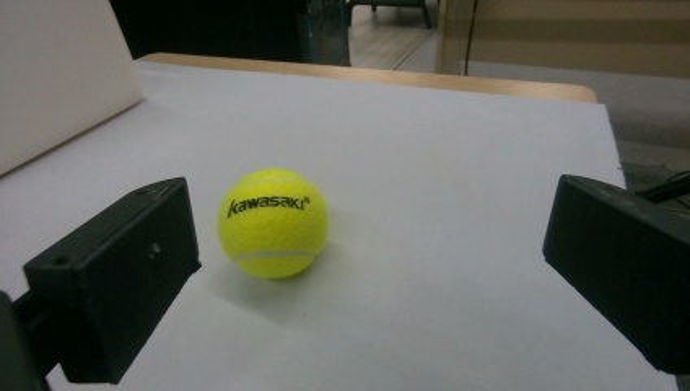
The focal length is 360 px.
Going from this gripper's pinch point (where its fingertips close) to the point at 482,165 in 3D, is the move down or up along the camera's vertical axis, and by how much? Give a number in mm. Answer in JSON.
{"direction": "up", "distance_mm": 32}

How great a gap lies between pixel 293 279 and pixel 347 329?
50mm

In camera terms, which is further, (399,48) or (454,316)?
(399,48)

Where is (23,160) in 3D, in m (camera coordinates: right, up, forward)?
(-0.328, 0.035, 0.359)

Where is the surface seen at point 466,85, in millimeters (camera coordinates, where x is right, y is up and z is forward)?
(168, 151, 486)

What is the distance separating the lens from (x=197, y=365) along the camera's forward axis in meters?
0.185

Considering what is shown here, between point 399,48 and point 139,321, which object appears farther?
point 399,48

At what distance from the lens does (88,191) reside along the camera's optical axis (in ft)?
1.057

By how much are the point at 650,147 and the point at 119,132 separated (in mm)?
2140

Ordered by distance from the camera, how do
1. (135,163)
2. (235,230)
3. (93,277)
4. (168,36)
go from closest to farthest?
(93,277) → (235,230) → (135,163) → (168,36)

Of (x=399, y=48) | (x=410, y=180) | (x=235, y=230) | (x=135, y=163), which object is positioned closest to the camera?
(x=235, y=230)

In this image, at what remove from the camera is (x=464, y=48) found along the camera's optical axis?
5.199 ft

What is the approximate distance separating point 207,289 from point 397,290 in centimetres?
11.9

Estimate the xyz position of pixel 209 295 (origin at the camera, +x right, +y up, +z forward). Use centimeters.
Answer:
(-8.4, -6.2, 21.9)

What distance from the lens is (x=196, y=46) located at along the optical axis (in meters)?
1.411

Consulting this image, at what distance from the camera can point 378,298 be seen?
0.207 metres

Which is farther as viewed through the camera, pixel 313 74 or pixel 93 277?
pixel 313 74

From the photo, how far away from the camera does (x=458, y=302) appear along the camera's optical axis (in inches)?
7.88

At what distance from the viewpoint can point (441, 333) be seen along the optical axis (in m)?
0.187

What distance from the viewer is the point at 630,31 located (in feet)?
4.405

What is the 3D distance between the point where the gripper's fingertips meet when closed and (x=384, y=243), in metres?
0.132

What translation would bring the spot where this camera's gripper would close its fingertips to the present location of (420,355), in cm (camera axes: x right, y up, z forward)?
(3.0, -7.5, 6.6)

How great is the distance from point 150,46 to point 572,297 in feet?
4.923

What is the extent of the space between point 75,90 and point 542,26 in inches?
63.98

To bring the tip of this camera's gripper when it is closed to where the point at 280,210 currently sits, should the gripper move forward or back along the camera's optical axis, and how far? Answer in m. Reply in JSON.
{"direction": "forward", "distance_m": 0.077}

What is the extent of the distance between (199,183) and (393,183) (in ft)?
0.564

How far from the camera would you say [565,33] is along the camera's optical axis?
1417mm
